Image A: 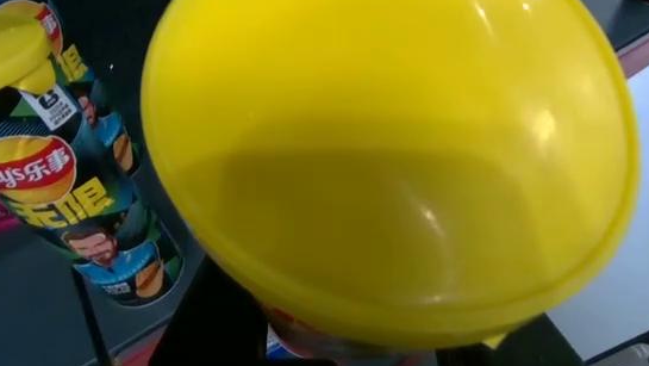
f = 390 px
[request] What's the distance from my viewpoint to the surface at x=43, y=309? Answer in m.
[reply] 0.302
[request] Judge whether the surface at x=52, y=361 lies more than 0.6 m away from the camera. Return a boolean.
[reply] false
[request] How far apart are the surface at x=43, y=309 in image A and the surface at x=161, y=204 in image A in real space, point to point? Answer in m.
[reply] 0.123
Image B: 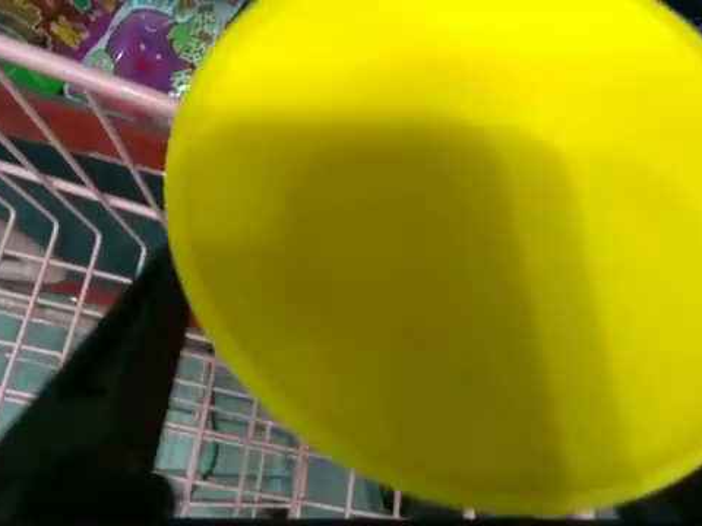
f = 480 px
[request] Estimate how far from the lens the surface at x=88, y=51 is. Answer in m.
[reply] 0.364
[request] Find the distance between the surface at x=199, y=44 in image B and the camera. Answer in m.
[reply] 0.377
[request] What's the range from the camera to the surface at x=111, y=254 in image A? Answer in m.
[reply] 0.234
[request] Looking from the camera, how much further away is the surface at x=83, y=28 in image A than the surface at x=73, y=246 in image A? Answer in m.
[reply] 0.188
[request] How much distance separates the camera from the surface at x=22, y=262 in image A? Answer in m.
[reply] 0.329
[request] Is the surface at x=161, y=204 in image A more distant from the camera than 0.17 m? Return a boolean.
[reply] true
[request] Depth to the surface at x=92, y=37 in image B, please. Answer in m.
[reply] 0.369
